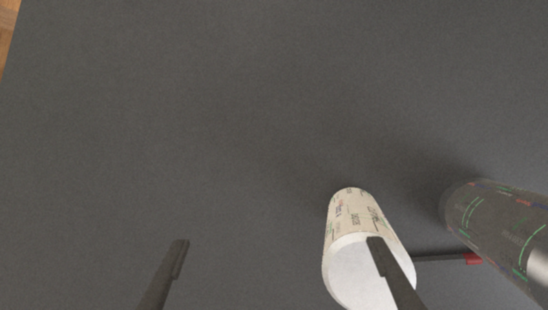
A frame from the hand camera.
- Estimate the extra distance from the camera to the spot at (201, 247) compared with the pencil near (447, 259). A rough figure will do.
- 88 mm
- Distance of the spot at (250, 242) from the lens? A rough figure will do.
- 300 mm
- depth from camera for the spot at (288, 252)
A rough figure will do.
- 287 mm
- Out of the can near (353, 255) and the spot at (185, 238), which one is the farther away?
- The spot at (185, 238)
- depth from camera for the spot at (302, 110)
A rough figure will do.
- 270 mm
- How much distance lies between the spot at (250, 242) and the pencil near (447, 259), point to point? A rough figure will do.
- 218 mm
